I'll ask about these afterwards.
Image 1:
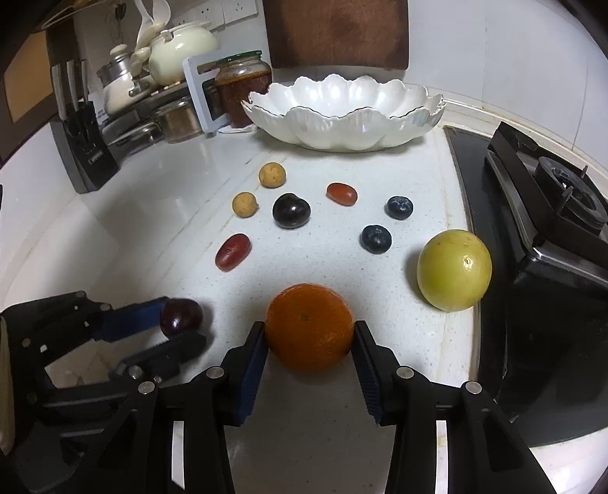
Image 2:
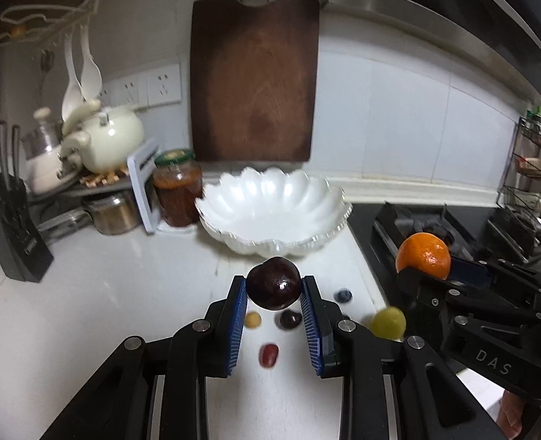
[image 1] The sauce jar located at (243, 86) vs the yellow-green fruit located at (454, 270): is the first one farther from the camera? Yes.
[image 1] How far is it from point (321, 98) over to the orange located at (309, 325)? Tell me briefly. Looks like 41.9 centimetres.
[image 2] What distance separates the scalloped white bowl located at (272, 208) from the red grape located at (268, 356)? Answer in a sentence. That's roughly 33.2 centimetres.
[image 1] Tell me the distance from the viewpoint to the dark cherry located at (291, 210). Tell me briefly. About 18.0 centimetres.
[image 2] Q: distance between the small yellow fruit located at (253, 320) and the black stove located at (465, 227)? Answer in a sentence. That's roughly 47.0 centimetres.
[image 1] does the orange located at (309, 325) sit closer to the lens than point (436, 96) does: Yes.
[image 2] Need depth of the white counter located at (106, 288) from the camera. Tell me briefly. 30.8 centimetres.
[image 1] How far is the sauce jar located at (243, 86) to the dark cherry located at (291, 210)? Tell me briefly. Just about 29.7 centimetres.
